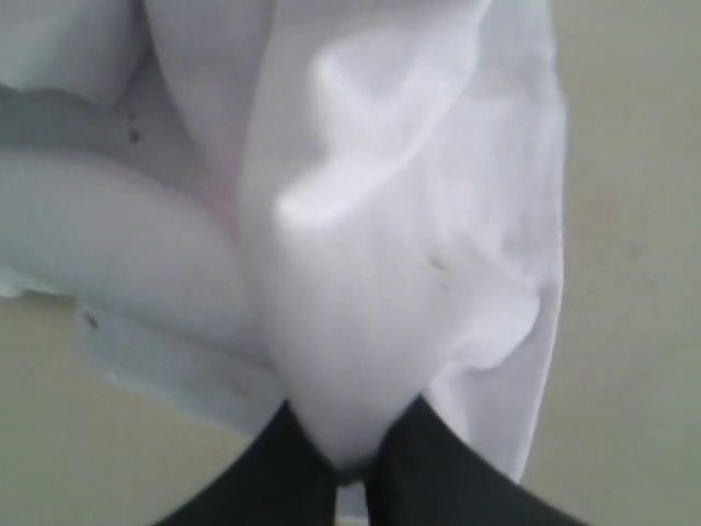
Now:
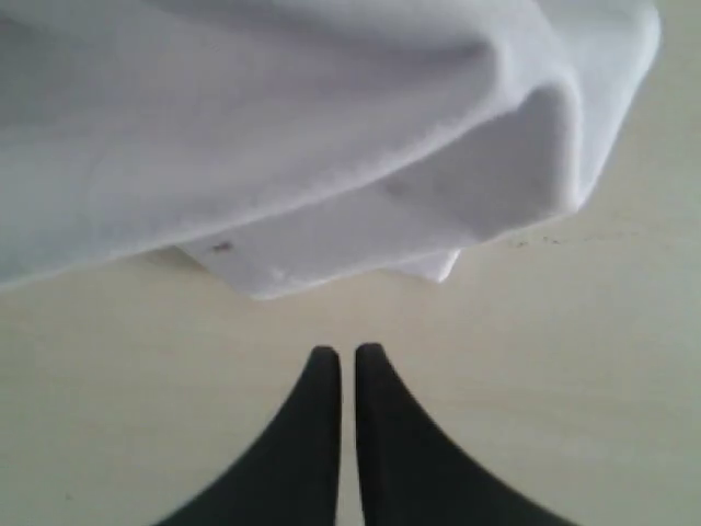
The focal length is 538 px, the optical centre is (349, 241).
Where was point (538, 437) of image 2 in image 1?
out of view
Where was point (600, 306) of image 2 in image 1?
out of view
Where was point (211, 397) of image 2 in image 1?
hidden
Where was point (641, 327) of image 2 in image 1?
out of view
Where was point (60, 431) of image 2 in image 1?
hidden
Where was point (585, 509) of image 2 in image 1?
out of view
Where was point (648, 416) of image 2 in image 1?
out of view
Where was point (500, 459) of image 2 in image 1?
out of view
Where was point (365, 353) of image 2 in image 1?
on the gripper
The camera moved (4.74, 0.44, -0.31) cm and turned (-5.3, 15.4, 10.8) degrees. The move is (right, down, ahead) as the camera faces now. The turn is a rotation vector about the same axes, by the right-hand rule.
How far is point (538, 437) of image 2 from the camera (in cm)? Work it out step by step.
Same point in image 1: out of view, so can't triangulate
Estimated depth: about 23.0 cm
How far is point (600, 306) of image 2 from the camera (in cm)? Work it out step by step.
Same point in image 1: out of view, so can't triangulate
Estimated depth: about 22.2 cm
